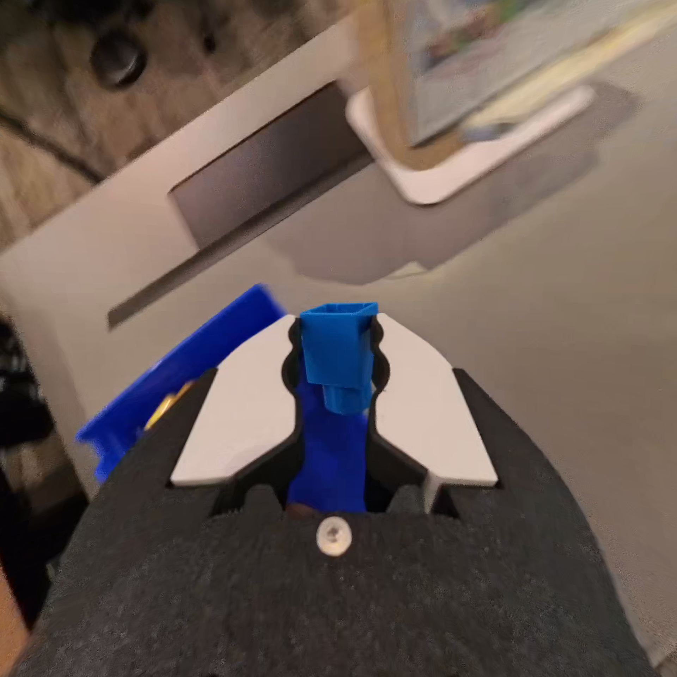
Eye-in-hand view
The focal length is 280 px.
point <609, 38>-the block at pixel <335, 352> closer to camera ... block at pixel <335, 352>
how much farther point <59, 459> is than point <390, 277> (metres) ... 0.848
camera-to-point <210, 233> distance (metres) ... 0.357
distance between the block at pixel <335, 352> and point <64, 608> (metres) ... 0.107
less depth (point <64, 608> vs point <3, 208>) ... point <64, 608>
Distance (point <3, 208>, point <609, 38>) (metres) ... 1.956
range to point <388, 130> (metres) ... 0.182
